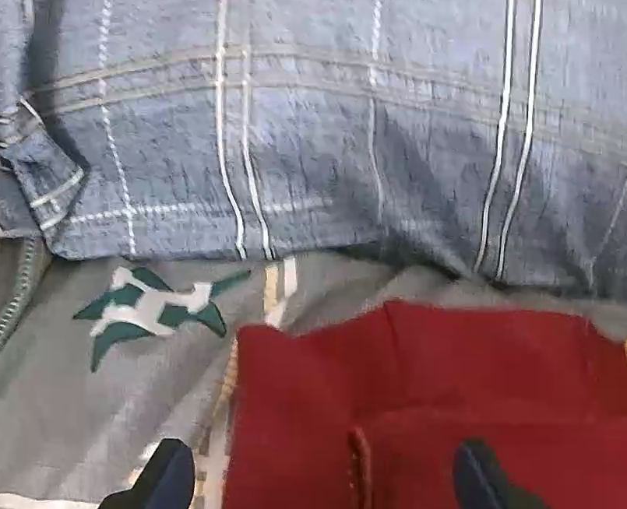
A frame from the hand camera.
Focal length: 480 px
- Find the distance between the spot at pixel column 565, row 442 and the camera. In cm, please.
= 14.4
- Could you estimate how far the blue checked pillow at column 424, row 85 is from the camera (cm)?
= 22.9
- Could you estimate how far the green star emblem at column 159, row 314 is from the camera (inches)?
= 8.9
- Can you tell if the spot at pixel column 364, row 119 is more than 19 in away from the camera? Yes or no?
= no
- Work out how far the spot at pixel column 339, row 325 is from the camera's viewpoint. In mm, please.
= 202
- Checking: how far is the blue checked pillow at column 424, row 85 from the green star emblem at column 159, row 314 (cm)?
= 17.3
